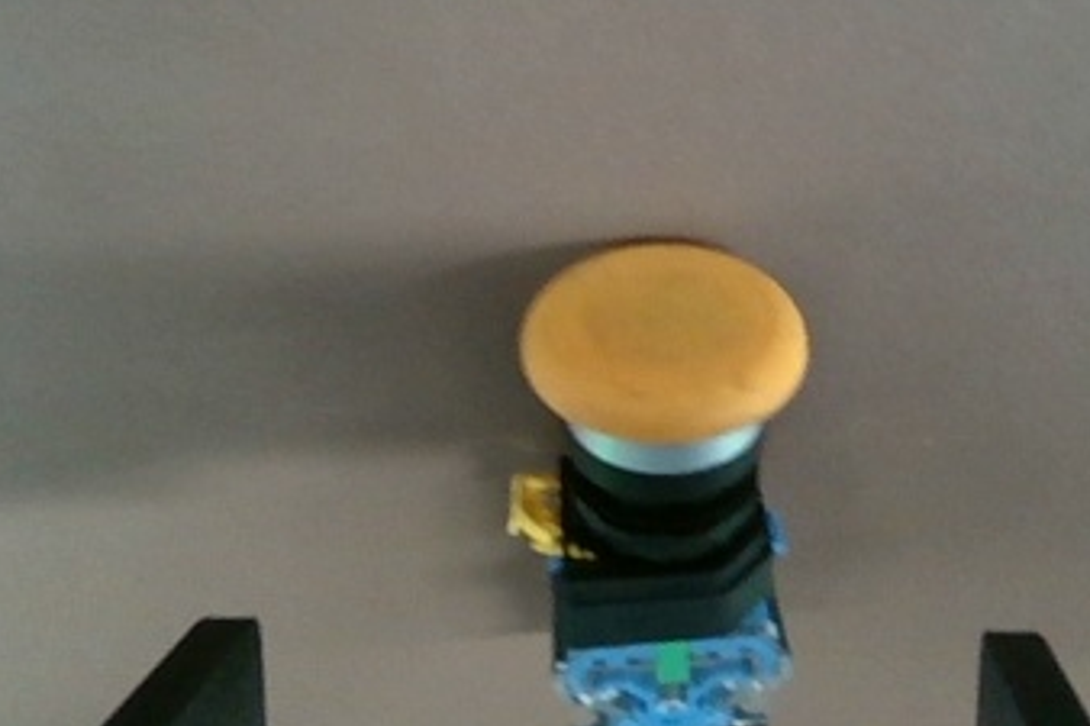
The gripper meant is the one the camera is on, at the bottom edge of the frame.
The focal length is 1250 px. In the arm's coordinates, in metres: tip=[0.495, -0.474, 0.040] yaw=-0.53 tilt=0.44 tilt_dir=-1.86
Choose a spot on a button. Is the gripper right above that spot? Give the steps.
Button: pixel (662, 459)
Where the gripper would land: (612, 587)
Gap right in the picture ≈ 0.009 m
Gap up in the picture ≈ 0.027 m
Picture right, in the arm's axes = (cos(yaw), sin(yaw)) = (cos(-0.53), sin(-0.53)) = (0.863, -0.506)
Picture up, in the arm's axes = (-sin(yaw), cos(yaw)) = (0.506, 0.863)
Move = gap right × picture right + gap up × picture up = 0.009 × (0.863, -0.506) + 0.027 × (0.506, 0.863) = (0.021, 0.019) m
Target = tip + move = (0.495, -0.474) + (0.021, 0.019) = (0.516, -0.455) m
Distance to move = √(0.021² + 0.019²) = 0.028 m
Lined up (within 0.02 m)? 0.028 ≥ 0.02, so no
